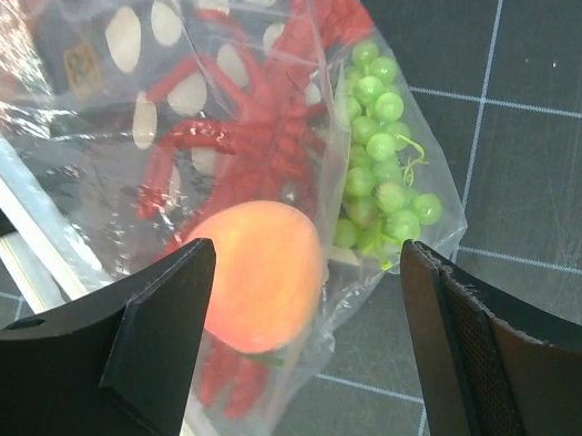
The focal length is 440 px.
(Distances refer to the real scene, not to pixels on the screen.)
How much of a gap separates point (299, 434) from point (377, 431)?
5.4cm

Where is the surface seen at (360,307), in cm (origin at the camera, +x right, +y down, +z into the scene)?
(5.0, 6.3, 30.7)

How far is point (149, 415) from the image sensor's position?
96mm

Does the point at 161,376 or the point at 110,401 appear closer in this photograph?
the point at 110,401

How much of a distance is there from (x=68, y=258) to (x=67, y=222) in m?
0.02

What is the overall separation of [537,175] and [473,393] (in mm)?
258

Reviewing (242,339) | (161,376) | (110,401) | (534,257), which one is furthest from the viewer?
(534,257)

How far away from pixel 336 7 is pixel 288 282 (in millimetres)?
216

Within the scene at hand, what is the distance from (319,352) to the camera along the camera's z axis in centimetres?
30.7

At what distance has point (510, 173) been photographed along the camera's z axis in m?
0.29

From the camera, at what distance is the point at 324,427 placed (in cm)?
30.6

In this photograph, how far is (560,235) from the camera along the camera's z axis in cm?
28.7

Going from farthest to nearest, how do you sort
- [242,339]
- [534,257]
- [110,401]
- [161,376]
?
[534,257] > [242,339] > [161,376] > [110,401]

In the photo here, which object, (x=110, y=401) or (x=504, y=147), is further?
(x=504, y=147)

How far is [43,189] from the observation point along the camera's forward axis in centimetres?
15.6

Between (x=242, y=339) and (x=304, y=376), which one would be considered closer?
(x=242, y=339)

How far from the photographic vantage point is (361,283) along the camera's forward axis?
0.989 ft

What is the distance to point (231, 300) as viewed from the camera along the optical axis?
0.21 metres

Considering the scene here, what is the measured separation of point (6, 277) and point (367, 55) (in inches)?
12.94

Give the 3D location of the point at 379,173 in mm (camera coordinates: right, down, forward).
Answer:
(58, -30, 282)

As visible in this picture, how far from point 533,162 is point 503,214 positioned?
42 millimetres

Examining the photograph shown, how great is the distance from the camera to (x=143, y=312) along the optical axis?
0.295ft

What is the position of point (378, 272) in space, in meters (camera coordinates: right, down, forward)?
(0.061, 0.038, 0.299)
